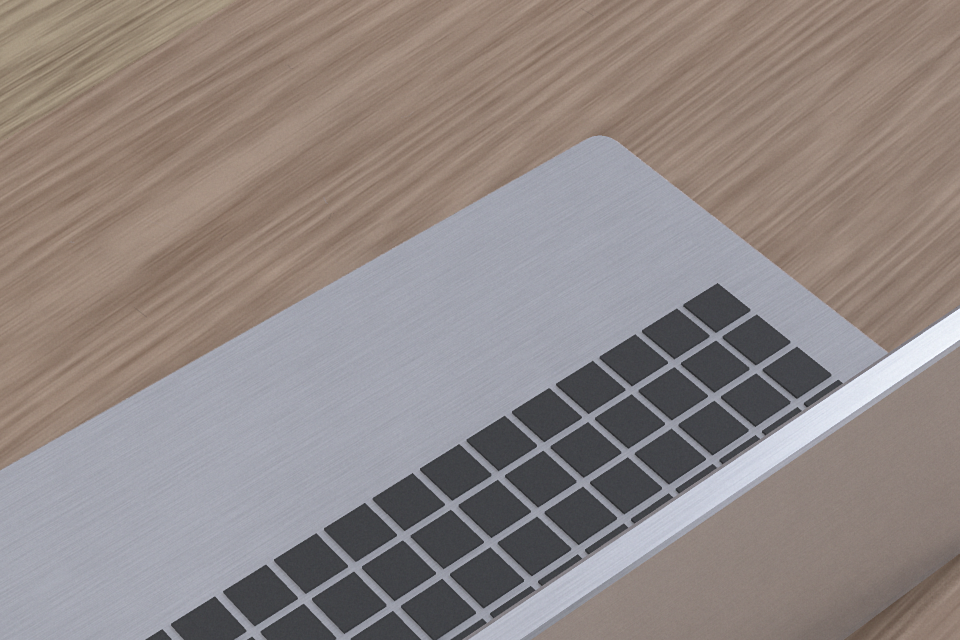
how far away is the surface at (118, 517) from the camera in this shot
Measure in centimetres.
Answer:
71.8 centimeters.
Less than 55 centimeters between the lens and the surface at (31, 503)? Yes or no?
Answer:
No.
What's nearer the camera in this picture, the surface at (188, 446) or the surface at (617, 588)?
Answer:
The surface at (617, 588).
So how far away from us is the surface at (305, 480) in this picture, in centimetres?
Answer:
72.9 centimeters.
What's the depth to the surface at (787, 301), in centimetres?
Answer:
78.6 centimeters.
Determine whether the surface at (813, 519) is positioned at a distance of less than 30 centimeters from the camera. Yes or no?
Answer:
No.
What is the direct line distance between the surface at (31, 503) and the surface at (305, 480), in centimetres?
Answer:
8.5 centimeters.
